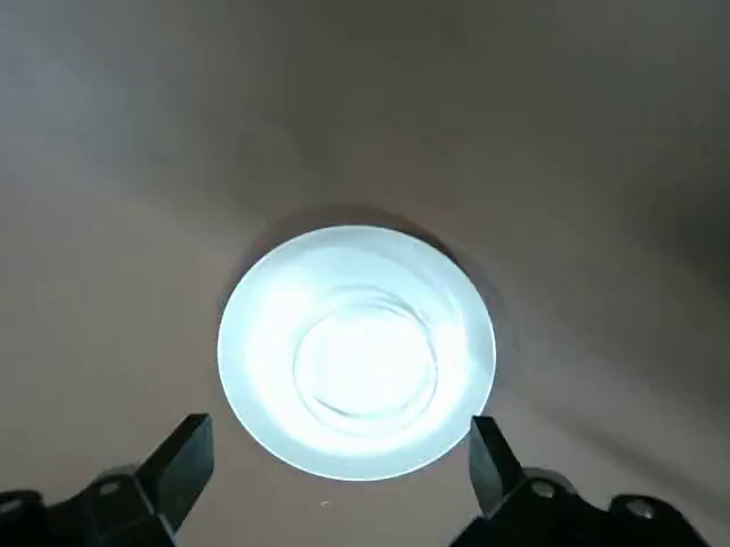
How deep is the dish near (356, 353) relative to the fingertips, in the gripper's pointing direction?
14.4 centimetres
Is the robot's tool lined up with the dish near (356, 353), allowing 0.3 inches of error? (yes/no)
no
